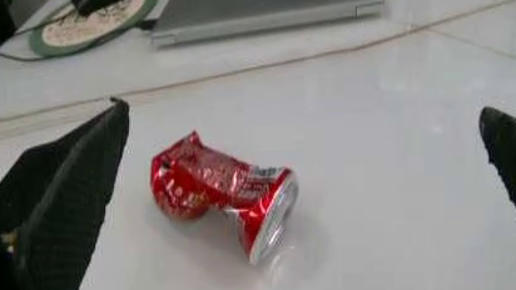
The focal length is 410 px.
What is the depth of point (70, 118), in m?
0.475
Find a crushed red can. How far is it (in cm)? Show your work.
Position in the image: (196, 180)
Edge pixels: (151, 165), (284, 221)
Size in pixels = √((284 - 151)² + (221 - 165)²) = 144 px
Actual size ≈ 11.4 cm
Distance from the camera = focal length × actual size / size in pixels = 410 × 11.4 / 144 = 32.5 cm
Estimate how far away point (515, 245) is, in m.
0.264
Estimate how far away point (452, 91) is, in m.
0.379
